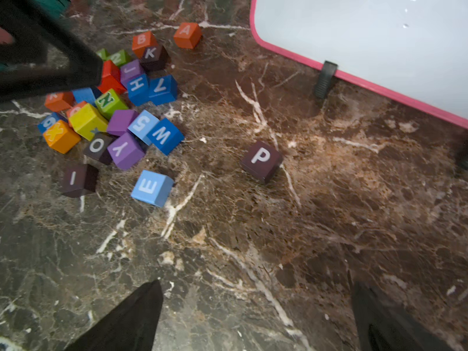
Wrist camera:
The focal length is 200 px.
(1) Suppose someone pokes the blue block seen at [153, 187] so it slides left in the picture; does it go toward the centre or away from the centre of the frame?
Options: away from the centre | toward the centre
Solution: away from the centre
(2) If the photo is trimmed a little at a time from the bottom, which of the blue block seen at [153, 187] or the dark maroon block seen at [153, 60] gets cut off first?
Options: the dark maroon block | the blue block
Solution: the blue block
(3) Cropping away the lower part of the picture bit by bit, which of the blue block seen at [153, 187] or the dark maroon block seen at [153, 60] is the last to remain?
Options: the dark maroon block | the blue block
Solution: the dark maroon block
